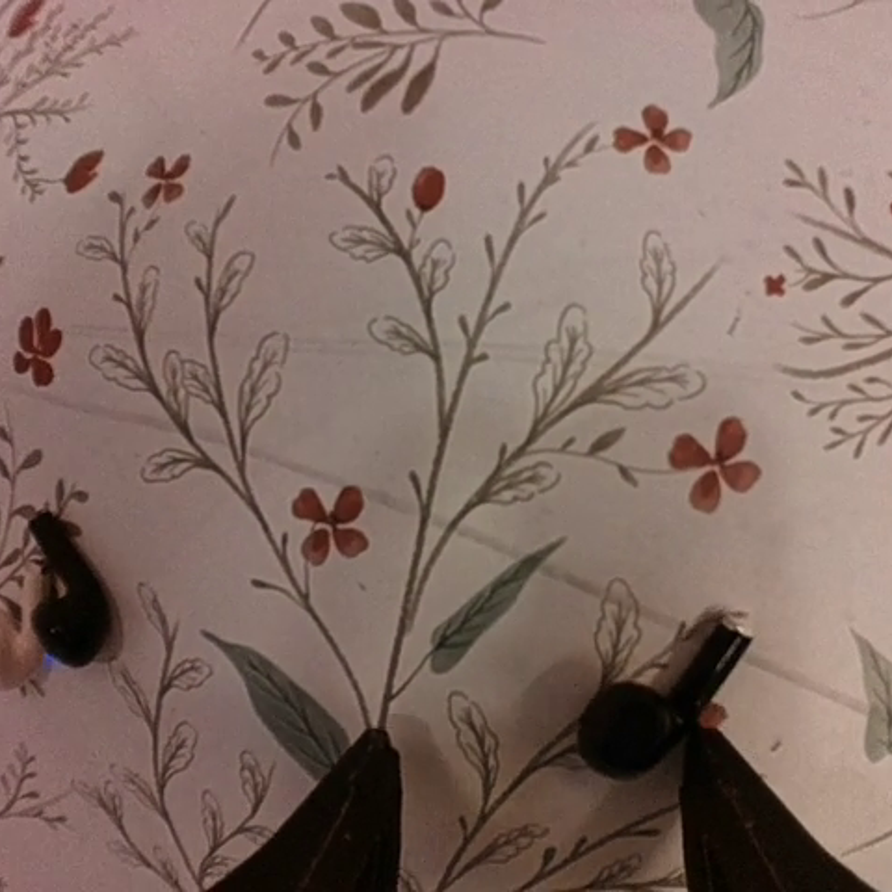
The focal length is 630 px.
**Question:** Camera's view: is leftward or rightward the way to push the black earbud near column 632, row 723 so it ends up touching the white earbud near column 13, row 655?
**Answer:** leftward

**Question:** To push the black earbud near column 632, row 723 away from the white earbud near column 13, row 655, which side of the black earbud near column 632, row 723 does my hand go on, left or right, from the camera's view?
**Answer:** left

